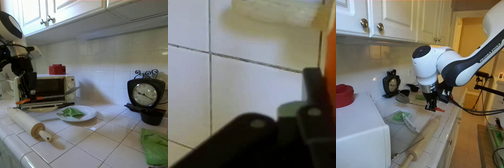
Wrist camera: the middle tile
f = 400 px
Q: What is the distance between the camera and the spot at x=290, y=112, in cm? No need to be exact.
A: Approximately 14 centimeters
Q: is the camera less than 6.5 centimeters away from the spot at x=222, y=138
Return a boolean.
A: False
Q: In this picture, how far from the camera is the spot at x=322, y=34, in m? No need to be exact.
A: Approximately 0.31 meters
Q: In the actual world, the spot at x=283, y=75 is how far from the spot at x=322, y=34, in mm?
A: Approximately 54 millimeters
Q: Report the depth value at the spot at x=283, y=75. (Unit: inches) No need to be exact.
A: Approximately 14 inches
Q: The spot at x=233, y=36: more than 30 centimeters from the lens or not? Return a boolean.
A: True
